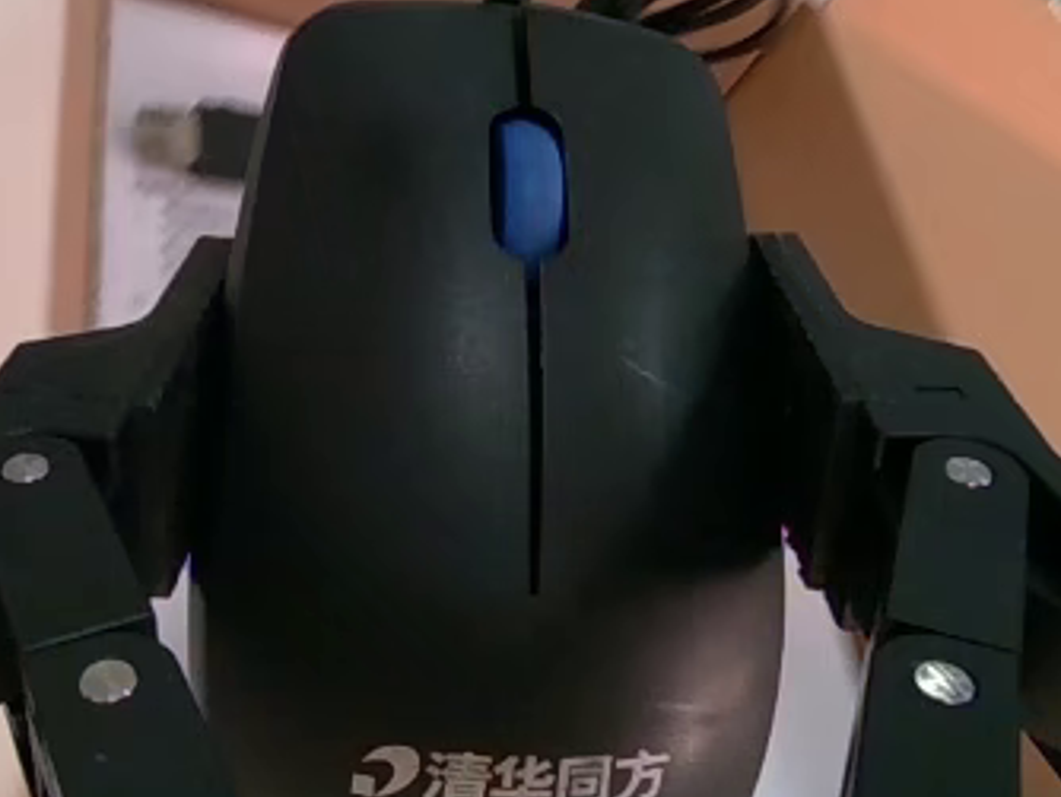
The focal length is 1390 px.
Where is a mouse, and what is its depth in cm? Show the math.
Pixel: (484, 528)
Edge pixels: (211, 449), (754, 449)
Size in pixels = 754 − 211 = 543 px
True size ≈ 5.3 cm
Distance = focal length × true size / size in pixels = 1390 × 5.3 / 543 = 13.6 cm
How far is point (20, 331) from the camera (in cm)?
26.8
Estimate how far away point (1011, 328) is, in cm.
31.6
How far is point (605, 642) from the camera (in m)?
0.126
